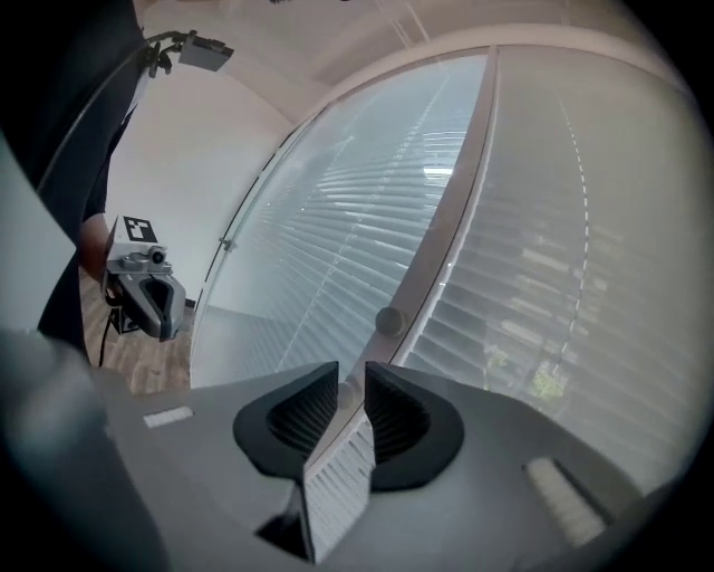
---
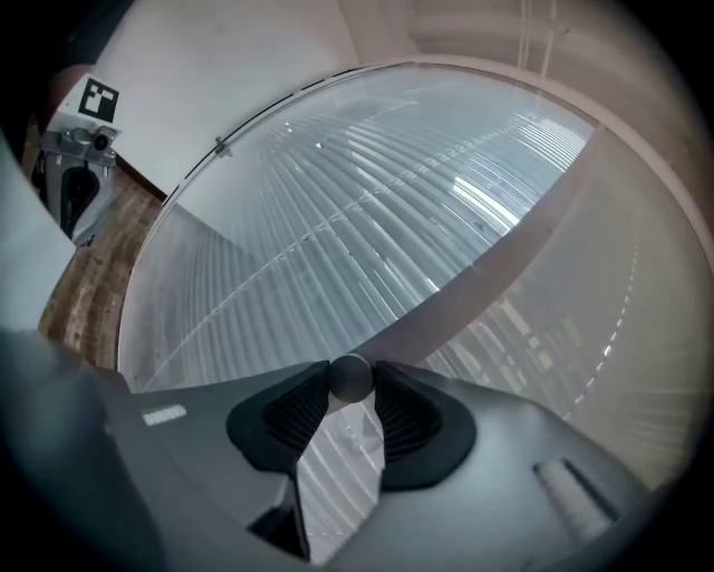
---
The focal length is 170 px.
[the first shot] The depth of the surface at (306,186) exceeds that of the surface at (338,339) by 26 cm.
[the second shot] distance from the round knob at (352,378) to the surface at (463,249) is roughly 15 cm
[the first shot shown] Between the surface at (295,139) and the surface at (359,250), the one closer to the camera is the surface at (359,250).
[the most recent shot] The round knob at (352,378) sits 10 cm from the camera.
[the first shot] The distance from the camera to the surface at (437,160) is 24 cm.
